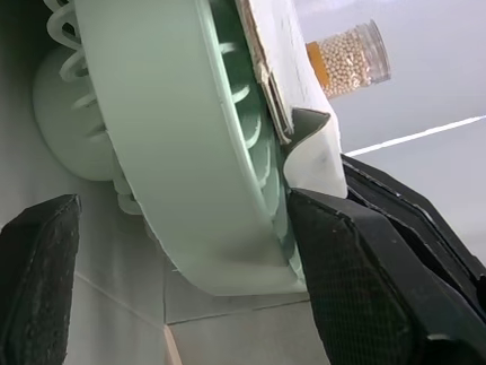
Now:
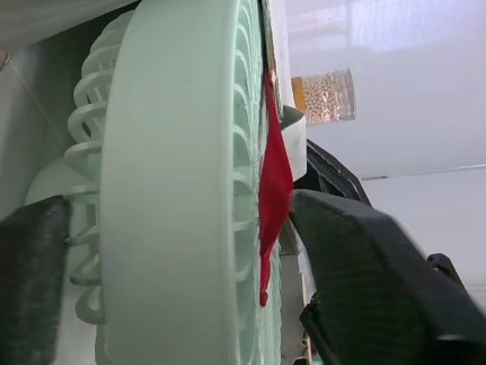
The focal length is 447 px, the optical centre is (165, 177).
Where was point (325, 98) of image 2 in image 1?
[350, 61]
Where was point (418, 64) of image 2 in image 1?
[445, 3]
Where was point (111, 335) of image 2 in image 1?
moved
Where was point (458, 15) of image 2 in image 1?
out of view
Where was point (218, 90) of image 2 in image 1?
moved
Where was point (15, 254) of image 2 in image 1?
on the gripper
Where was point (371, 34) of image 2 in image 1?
out of view
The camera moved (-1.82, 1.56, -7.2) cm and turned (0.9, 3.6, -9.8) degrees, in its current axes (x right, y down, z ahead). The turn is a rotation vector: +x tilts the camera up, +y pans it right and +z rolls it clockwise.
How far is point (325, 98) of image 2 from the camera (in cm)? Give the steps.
Same point in image 1: (350, 61)
Lens distortion: small
Without the rotation = (350, 61) rotated by (-0.9, -3.6, 9.8) degrees = (333, 101)
Disparity in x = 333 − 325 = 8 px, too small to triangulate
Depth ≈ 47.3 cm
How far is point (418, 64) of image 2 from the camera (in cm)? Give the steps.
Same point in image 1: (445, 3)
Lens distortion: too large to triangulate
Depth ≈ 93.4 cm
